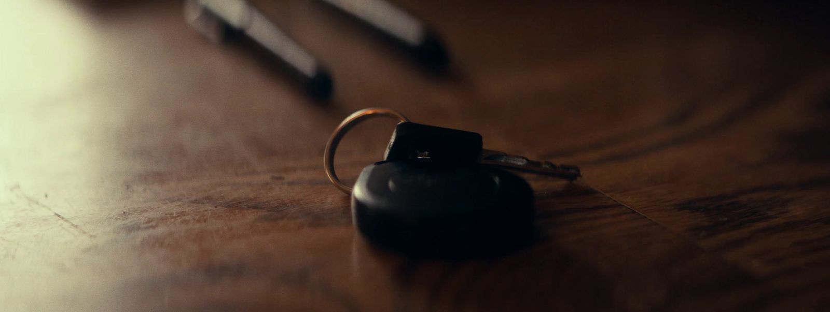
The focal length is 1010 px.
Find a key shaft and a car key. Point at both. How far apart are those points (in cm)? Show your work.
Key shaft: at (529, 164), depth ~ 30.9 cm
Car key: at (462, 150), depth ~ 30.6 cm
Gap across the image ~ 2.1 cm
Depth gap = 30.9 - 30.6 = 0.3 cm
Distance = sqrt(gap across the image**2 + depth gap**2) = sqrt(2.1**2 + 0.3**2) = 2.1 cm
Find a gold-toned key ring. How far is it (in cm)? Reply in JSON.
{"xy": [343, 132], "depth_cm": 31.9}
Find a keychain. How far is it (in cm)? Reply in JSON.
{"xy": [441, 190], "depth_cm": 27.5}
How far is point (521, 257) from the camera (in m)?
0.274
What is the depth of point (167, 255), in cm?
28.0
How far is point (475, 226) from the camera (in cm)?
26.7
